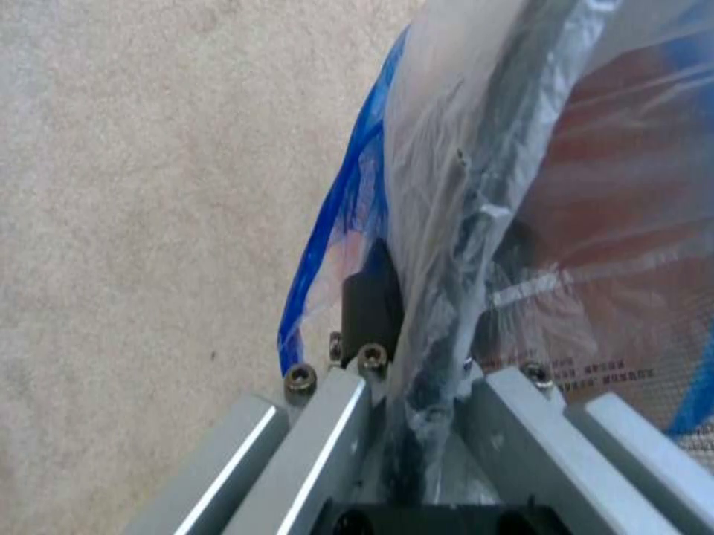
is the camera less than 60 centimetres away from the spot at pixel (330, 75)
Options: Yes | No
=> Yes
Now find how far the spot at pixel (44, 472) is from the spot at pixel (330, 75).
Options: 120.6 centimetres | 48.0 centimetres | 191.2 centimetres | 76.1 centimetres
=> 48.0 centimetres
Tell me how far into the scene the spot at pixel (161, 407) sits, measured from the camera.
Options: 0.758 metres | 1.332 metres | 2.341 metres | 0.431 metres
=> 0.431 metres
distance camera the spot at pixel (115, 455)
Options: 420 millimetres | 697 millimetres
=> 420 millimetres
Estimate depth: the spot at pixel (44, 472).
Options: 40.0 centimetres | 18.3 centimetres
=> 40.0 centimetres
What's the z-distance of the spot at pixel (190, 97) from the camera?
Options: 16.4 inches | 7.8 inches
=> 16.4 inches
